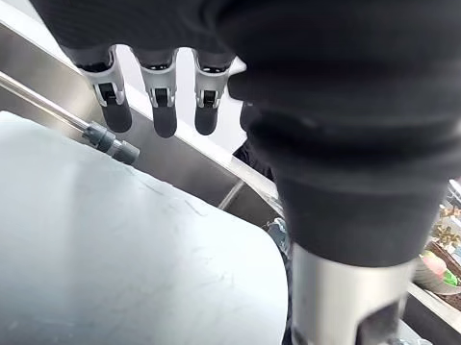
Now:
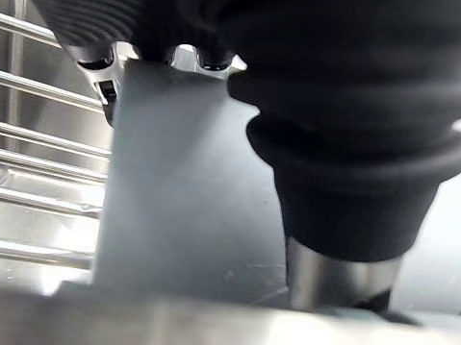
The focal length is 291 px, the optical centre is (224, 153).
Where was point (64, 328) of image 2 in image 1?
out of view
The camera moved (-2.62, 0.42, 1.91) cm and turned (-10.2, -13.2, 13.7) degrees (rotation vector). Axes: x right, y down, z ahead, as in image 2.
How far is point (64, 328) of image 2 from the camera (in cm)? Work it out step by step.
Same point in image 1: out of view, so can't triangulate
Estimated depth: about 6.1 cm
